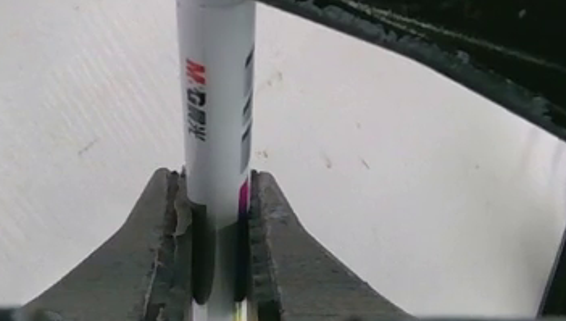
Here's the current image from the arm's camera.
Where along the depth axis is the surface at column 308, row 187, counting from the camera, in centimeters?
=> 33.7 cm
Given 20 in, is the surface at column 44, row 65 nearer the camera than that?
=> yes
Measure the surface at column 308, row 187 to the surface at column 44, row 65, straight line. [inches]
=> 5.6 in
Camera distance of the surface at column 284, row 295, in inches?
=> 3.3 in
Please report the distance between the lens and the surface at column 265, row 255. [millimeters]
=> 98 mm
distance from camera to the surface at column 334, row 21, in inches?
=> 3.1 in
